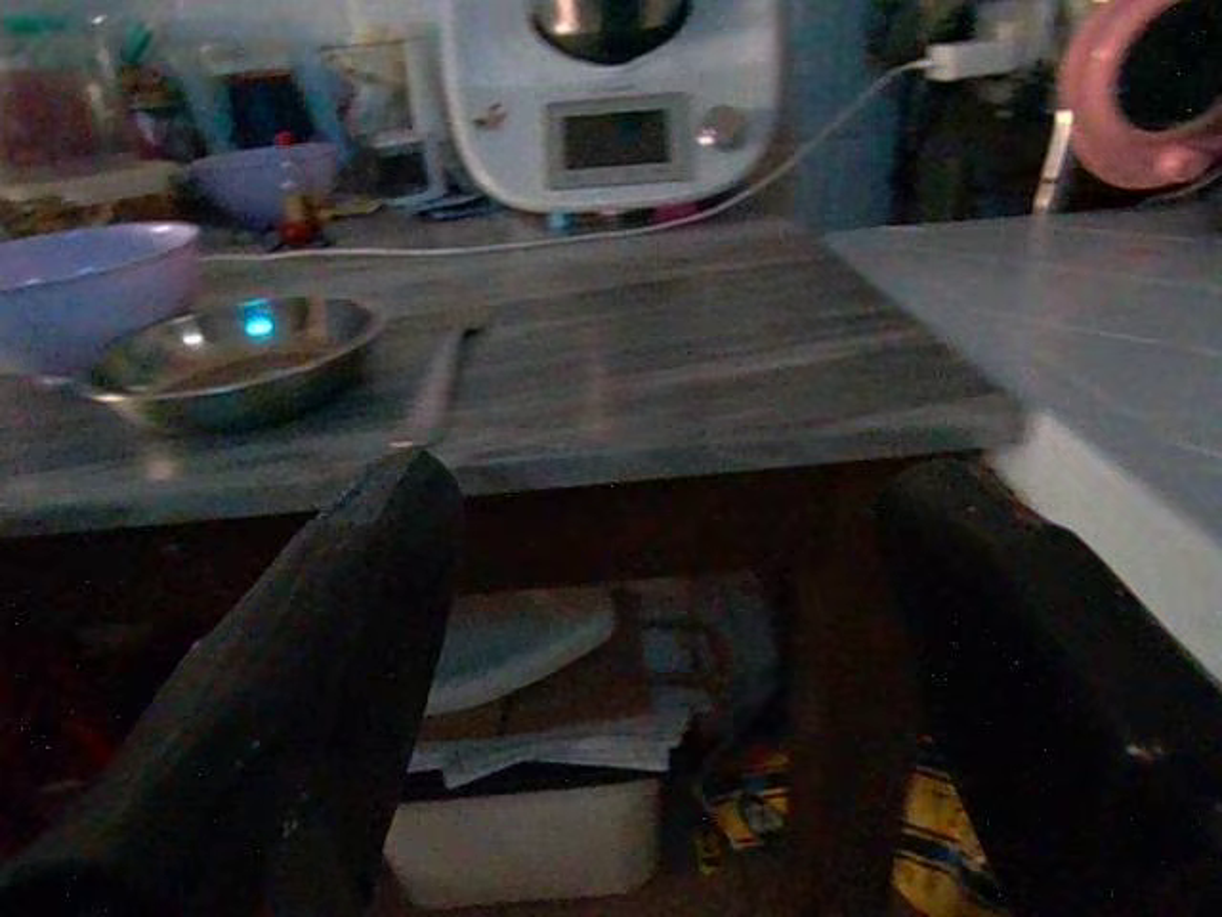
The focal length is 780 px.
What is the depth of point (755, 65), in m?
0.651
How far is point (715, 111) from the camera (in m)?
0.649
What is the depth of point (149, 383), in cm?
39.2
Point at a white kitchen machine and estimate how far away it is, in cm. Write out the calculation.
Pixel: (611, 94)
Edge pixels: (447, 107), (779, 107)
Size in the image = 779 − 447 = 332 px
Actual size ≈ 28.3 cm
Depth = focal length × actual size / size in the image = 780 × 28.3 / 332 = 66.5 cm
